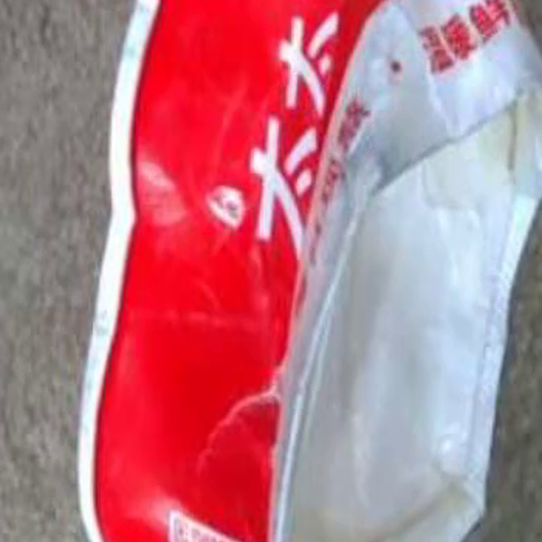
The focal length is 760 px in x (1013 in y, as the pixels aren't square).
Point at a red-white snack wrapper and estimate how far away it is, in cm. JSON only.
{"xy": [338, 138], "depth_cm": 13.3}
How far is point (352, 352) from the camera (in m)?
0.165
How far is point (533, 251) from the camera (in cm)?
17.7
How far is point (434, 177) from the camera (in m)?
0.163
